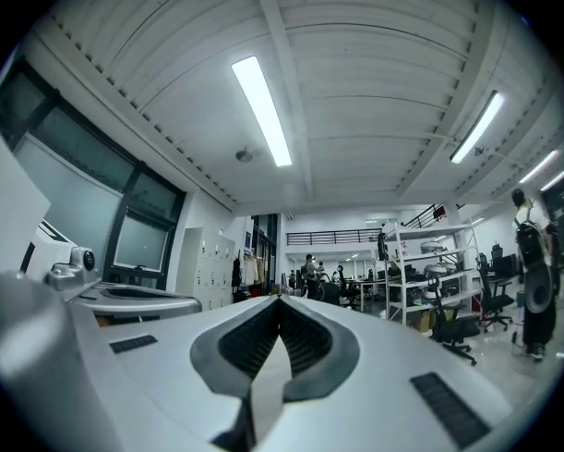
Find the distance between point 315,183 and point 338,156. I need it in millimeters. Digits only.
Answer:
704
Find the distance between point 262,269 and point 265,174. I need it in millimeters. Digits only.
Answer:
2395
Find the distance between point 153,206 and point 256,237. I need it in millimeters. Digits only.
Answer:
2952
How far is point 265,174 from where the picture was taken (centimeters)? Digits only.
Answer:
223.8
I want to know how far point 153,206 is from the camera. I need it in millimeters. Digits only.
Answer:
1745
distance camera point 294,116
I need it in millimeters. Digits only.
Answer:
1129
